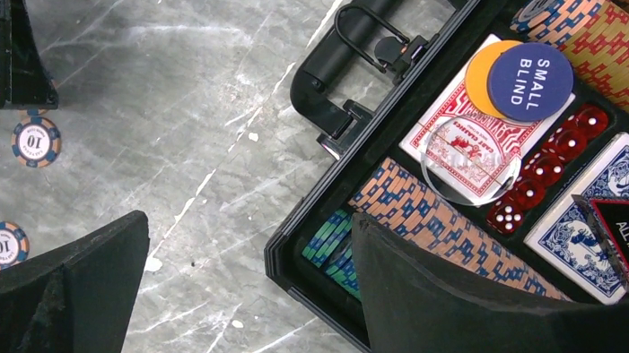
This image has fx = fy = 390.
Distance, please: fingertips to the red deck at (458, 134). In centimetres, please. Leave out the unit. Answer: 16.6
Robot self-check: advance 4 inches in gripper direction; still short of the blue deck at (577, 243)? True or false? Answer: false
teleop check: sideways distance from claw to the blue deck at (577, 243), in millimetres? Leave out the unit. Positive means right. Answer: 204
